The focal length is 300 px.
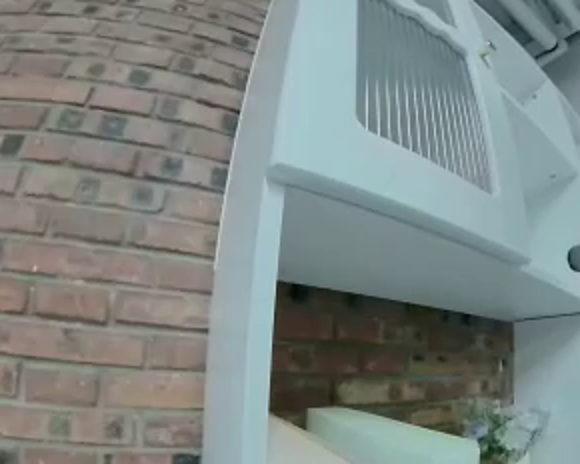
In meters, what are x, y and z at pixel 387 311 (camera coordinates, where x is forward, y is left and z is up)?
(0.567, -0.193, -0.153)

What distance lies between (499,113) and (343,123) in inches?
10.98

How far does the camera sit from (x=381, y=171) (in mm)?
224

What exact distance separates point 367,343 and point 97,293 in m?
0.459

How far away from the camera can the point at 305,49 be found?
0.241 m

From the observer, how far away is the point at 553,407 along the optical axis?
17.08 inches

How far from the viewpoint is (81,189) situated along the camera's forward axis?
0.449 meters

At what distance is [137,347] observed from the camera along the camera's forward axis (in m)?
0.397

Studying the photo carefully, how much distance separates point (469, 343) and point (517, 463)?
1.017ft

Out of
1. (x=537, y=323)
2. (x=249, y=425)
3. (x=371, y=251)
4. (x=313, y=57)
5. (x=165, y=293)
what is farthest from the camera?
(x=537, y=323)

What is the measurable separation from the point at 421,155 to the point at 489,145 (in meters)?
0.127

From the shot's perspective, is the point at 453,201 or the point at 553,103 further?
the point at 553,103

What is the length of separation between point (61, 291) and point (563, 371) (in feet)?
3.092

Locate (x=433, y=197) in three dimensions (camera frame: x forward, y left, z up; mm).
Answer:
(238, -116, 33)

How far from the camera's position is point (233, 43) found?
66.2 centimetres

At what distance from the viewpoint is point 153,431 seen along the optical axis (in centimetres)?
35.9

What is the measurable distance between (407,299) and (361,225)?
0.325m

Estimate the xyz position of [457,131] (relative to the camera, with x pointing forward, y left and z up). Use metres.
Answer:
(0.311, -0.178, 0.120)

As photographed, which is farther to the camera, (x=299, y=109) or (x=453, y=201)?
(x=453, y=201)

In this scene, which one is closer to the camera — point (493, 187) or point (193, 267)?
point (493, 187)

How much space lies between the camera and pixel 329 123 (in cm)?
22.1

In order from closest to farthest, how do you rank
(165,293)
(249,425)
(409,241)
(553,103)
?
(249,425), (409,241), (165,293), (553,103)

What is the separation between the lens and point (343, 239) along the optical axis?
284 millimetres
